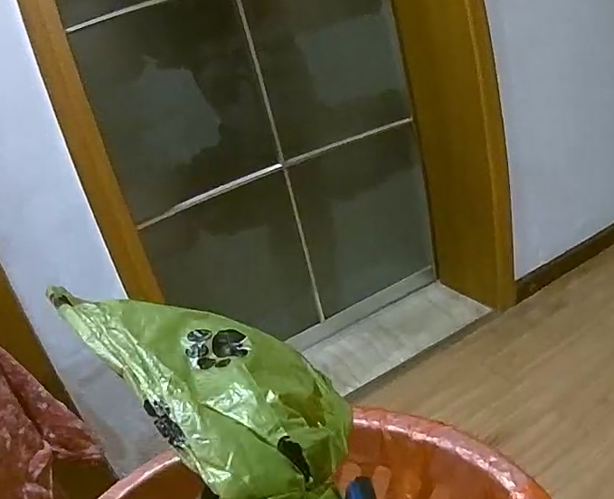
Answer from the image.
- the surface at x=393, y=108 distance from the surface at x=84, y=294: 116 cm
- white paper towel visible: no
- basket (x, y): x=518, y=494
